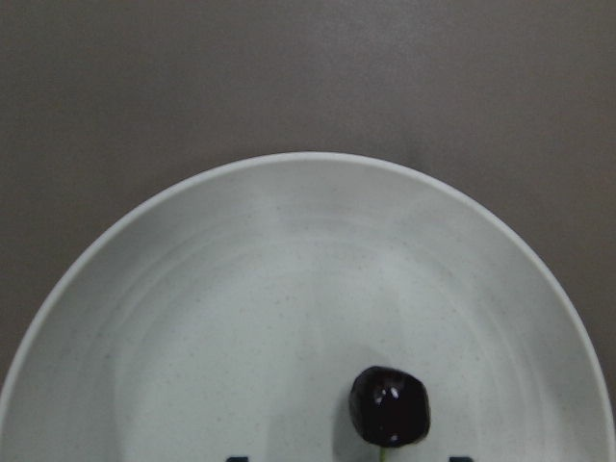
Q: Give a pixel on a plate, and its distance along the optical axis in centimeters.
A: x=290, y=269, 16.6 cm
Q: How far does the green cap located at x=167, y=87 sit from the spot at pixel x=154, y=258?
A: I'd need a view that shows the green cap, and this one doesn't.
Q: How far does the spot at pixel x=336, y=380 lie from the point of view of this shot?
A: 16.2 cm
